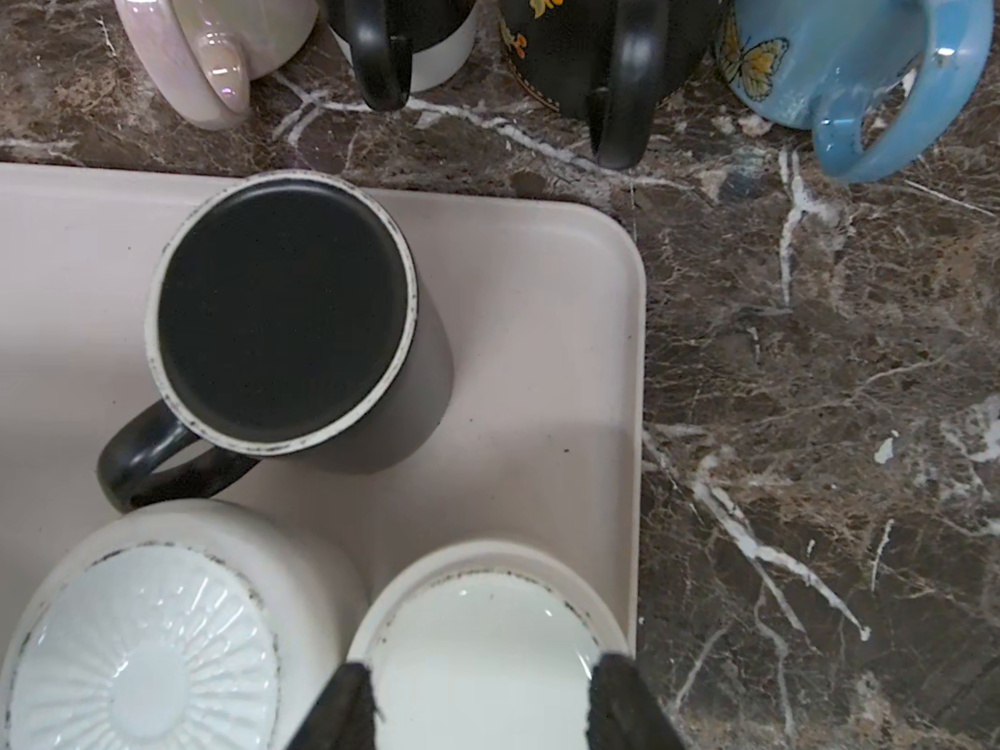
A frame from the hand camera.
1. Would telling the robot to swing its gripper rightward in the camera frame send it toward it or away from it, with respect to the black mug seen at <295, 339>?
away from it
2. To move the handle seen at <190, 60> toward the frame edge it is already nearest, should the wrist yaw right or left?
right
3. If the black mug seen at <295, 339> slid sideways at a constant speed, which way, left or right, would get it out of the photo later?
right
